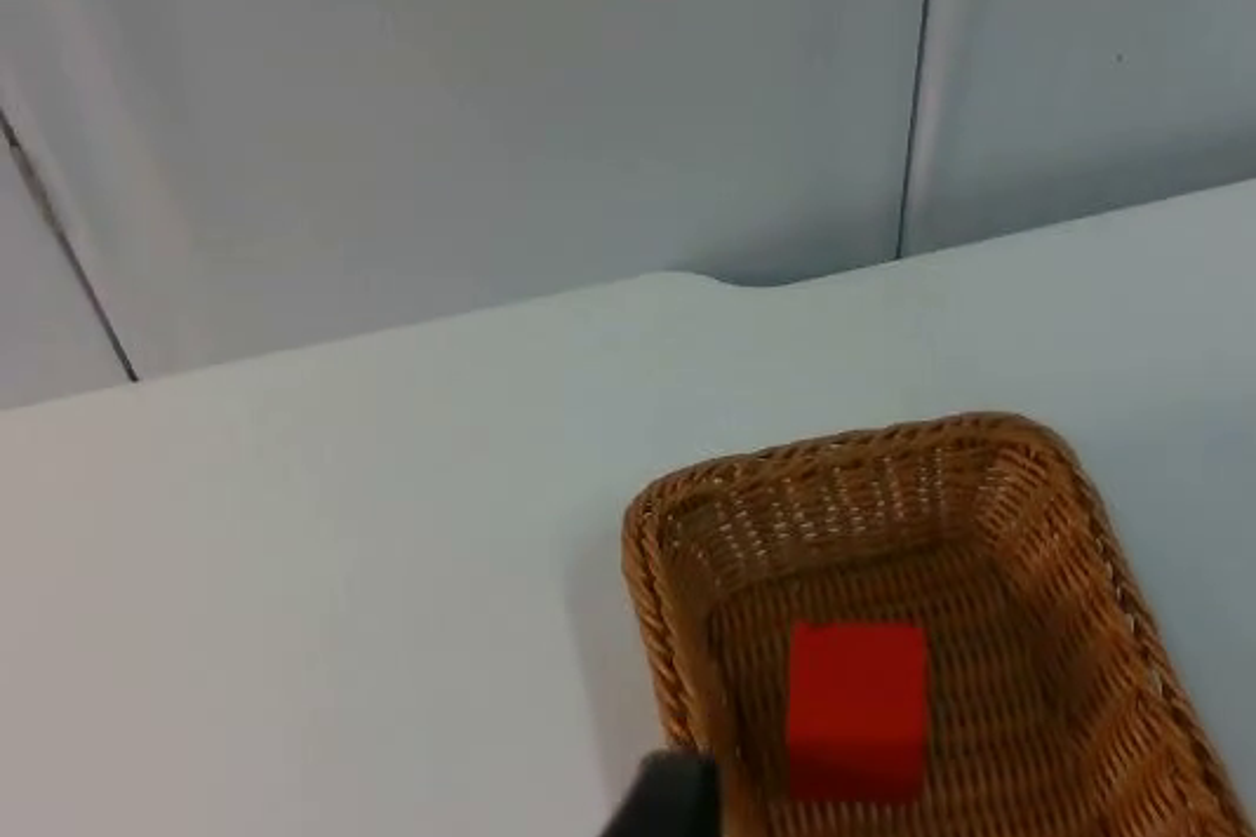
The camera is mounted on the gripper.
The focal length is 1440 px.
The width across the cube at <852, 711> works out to 5.0 centimetres.
